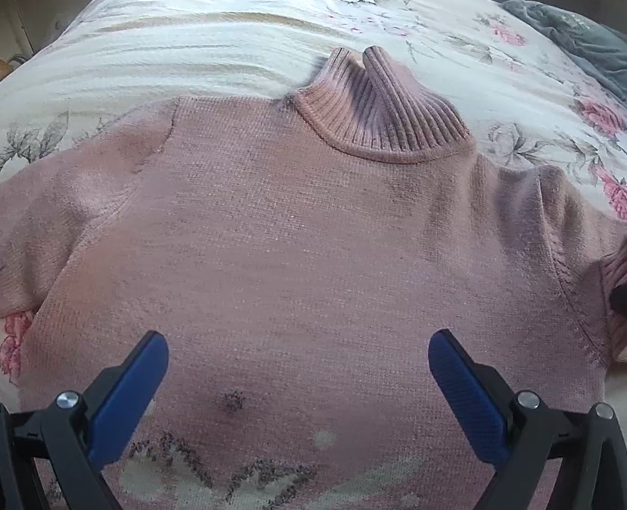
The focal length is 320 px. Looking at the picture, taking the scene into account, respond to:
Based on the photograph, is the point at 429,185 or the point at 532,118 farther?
the point at 532,118

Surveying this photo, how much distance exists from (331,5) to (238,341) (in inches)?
23.46

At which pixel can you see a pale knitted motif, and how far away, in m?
(267, 501), 0.136 m

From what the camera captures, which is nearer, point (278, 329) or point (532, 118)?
point (278, 329)

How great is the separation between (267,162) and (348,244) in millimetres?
83

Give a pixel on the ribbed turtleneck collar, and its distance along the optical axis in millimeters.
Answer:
(379, 113), 255 millimeters

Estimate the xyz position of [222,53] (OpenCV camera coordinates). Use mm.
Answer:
(-96, -219, 283)

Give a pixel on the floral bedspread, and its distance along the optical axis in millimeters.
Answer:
(205, 26), 326 millimeters

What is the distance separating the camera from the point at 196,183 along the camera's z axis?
0.669 feet

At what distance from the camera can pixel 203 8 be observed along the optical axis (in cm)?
39.1

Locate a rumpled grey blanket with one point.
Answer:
[618, 51]

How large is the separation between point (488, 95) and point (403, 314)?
300mm

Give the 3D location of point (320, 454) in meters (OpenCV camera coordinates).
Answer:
(0.005, 0.112, 0.153)

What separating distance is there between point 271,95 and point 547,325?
30.2 cm

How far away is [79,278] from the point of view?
155 millimetres

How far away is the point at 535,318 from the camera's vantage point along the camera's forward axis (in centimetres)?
19.4

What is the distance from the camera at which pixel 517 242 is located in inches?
8.75

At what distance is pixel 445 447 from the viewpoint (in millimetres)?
157

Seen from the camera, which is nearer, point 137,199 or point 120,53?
point 137,199

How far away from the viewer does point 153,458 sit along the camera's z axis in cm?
13.3

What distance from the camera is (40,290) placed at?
15.4cm
